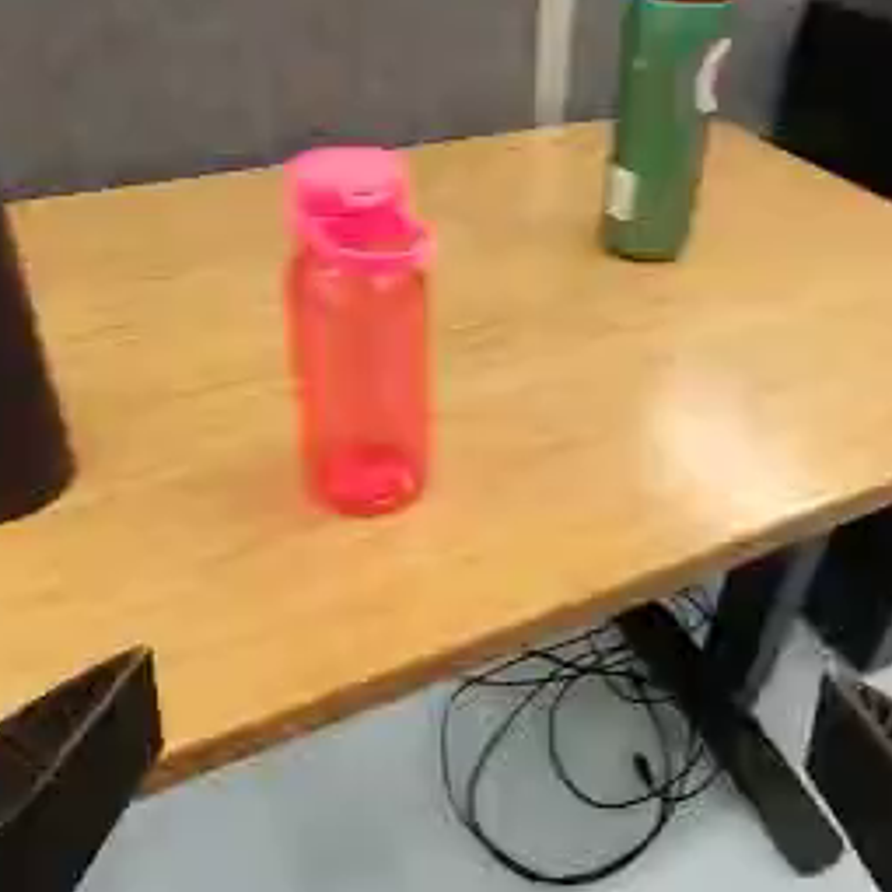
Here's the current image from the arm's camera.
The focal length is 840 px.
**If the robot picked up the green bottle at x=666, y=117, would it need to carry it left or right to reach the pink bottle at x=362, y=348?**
left

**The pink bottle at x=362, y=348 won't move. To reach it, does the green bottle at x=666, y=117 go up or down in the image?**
down

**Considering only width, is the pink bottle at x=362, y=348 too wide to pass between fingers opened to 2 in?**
Yes.

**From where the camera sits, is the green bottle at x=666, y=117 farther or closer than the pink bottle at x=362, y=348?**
farther

